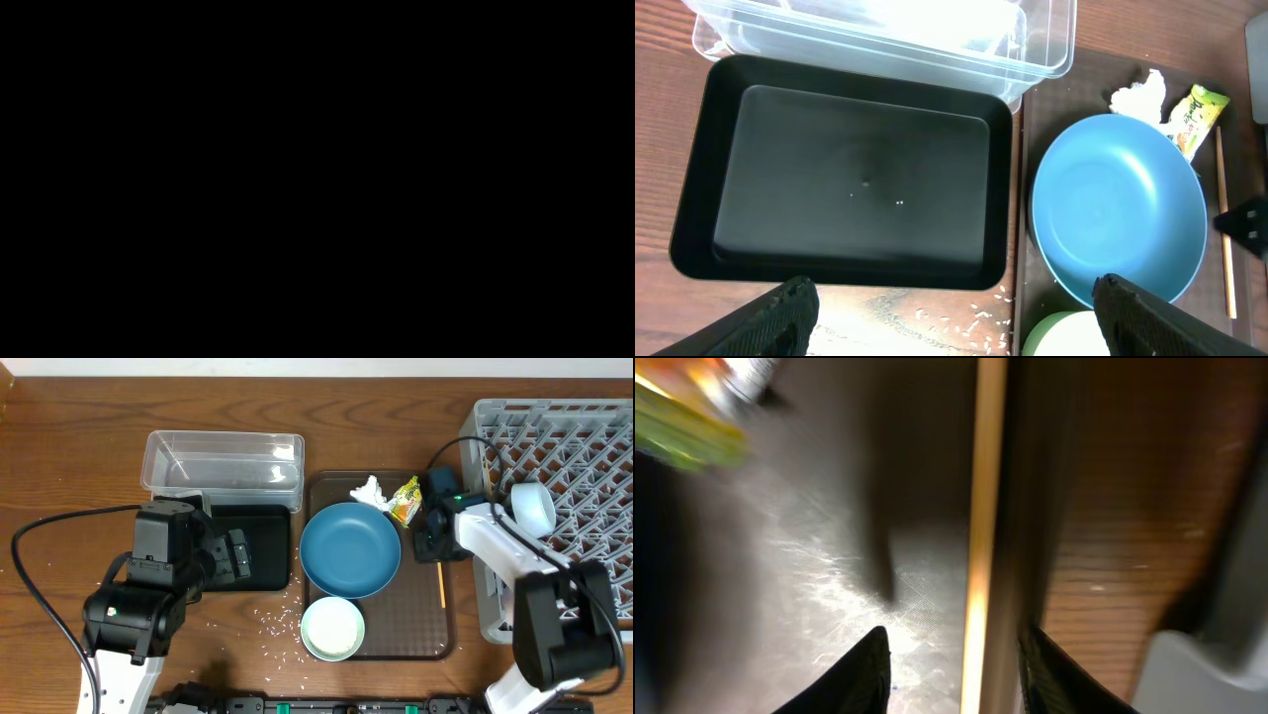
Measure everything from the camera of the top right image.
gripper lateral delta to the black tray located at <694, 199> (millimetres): left 208
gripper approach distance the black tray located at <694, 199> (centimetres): 15.1
